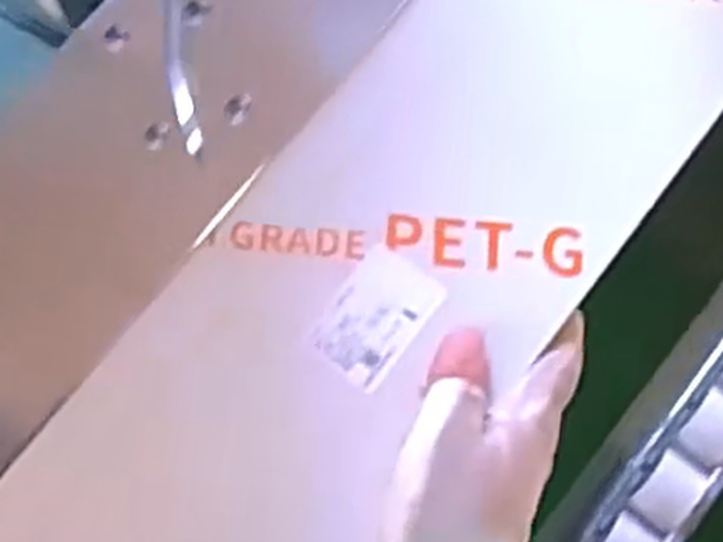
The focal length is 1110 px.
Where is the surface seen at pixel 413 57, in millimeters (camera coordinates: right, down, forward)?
(25, -101, 531)

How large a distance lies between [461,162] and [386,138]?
3.7cm

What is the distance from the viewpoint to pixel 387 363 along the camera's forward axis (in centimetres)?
49.5

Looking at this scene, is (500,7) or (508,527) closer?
(508,527)

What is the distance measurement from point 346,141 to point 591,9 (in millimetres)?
142

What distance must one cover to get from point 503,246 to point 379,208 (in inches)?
2.39

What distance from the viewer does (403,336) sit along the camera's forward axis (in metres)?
0.499

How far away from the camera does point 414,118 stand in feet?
1.727

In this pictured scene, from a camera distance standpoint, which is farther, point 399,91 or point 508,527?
point 399,91

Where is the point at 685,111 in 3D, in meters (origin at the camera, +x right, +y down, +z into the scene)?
(0.156, -0.076, 0.536)

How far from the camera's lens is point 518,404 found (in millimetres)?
475

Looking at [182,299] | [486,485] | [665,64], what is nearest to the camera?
[486,485]

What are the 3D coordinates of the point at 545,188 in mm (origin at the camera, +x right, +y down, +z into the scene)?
(88, -39, 526)

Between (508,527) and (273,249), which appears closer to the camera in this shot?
(508,527)

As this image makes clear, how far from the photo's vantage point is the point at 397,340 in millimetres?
499

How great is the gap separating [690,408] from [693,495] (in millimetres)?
42

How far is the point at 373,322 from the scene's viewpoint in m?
0.501

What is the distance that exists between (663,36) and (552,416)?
0.661ft

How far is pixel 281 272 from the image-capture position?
503 millimetres

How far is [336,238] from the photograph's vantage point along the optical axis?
0.512 meters

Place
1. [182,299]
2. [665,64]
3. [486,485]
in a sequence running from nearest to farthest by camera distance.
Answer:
1. [486,485]
2. [182,299]
3. [665,64]

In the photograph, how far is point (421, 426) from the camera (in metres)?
0.457
